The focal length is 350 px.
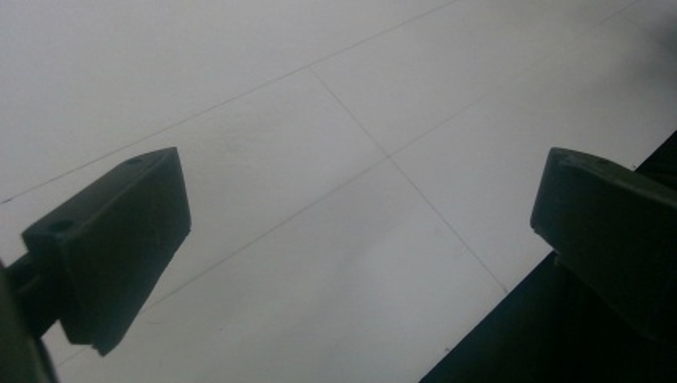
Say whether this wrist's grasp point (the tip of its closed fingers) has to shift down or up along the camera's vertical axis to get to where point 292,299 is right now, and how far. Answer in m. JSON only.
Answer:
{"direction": "down", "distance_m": 0.061}

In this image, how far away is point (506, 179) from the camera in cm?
23.3

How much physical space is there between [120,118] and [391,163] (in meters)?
0.17

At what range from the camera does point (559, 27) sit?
0.31 meters

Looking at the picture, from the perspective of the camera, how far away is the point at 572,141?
25.6 cm

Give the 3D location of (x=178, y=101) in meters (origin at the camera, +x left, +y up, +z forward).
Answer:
(0.105, 0.059, 0.226)

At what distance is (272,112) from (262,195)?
0.06 m

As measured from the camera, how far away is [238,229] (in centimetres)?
19.4

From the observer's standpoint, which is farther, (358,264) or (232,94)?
(232,94)

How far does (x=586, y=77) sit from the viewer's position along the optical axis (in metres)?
0.29

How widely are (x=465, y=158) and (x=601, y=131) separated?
0.397 ft

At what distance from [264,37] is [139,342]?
0.22 meters

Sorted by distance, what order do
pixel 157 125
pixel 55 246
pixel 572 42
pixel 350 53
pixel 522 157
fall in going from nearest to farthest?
pixel 55 246
pixel 157 125
pixel 522 157
pixel 350 53
pixel 572 42

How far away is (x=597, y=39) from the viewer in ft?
1.03

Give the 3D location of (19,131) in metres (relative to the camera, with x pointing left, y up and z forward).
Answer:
(0.188, 0.035, 0.203)

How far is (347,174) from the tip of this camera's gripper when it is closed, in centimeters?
11.1

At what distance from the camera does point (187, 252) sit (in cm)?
18.4

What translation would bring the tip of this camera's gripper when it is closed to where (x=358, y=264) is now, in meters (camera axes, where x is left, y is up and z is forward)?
(-0.006, -0.045, 0.086)

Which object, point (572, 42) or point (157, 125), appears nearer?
point (157, 125)

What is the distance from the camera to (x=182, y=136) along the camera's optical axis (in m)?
0.21

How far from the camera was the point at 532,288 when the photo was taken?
0.20 metres

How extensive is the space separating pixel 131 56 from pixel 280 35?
0.10m

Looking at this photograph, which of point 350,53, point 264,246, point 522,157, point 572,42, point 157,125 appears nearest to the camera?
point 264,246

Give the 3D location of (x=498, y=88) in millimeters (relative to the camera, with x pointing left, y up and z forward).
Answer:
(-125, 81, 270)

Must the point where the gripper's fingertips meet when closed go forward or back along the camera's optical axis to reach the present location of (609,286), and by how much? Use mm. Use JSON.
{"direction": "back", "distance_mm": 41}

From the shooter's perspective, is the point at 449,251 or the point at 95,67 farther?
the point at 95,67

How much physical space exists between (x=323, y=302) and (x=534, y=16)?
1.043 feet
